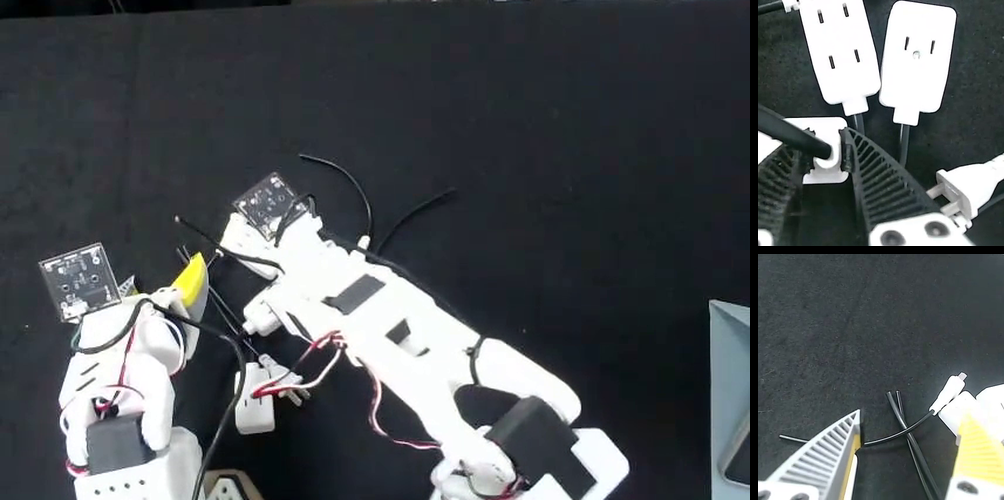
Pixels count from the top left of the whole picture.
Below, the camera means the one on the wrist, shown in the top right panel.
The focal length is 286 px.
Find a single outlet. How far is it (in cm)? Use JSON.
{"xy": [918, 58], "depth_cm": 13.0}
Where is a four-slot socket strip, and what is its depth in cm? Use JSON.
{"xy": [840, 53], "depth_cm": 12.9}
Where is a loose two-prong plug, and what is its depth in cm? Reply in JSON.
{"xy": [972, 183], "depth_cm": 12.9}
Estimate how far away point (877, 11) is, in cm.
15.0
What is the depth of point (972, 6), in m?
0.150
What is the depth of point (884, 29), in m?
0.149
